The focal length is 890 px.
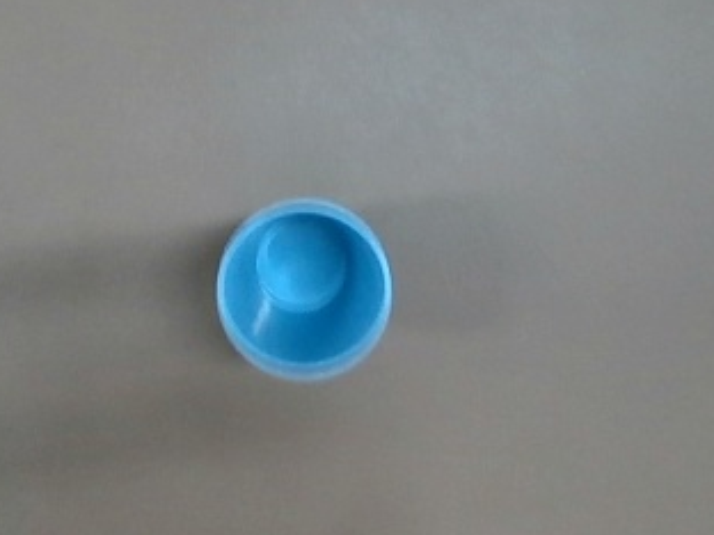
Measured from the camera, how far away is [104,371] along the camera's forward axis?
521 mm

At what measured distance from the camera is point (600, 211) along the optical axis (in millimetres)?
529

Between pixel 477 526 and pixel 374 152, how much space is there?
24.0cm

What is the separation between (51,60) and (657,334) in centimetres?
39.0

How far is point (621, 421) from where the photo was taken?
0.55 meters

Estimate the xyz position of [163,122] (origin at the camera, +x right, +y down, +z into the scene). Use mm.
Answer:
(-111, -83, 504)

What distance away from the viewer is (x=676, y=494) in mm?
557

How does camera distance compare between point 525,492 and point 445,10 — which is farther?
point 525,492

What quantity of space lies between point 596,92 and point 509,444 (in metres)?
0.21

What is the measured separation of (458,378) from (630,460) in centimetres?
12.0

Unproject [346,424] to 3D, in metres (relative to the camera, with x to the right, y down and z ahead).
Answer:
(-0.007, 0.095, 0.537)

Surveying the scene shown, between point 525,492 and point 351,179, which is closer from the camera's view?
point 351,179

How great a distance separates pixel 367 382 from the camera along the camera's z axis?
1.752 feet

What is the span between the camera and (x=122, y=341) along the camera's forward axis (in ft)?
1.71

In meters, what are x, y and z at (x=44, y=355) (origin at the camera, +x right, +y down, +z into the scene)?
(-0.187, 0.053, 0.517)

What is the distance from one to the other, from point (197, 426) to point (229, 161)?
161mm

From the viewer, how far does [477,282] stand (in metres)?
0.53

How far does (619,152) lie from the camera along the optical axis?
525 millimetres

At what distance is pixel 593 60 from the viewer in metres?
0.52

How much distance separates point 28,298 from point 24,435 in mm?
85

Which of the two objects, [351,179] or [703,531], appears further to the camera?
[703,531]
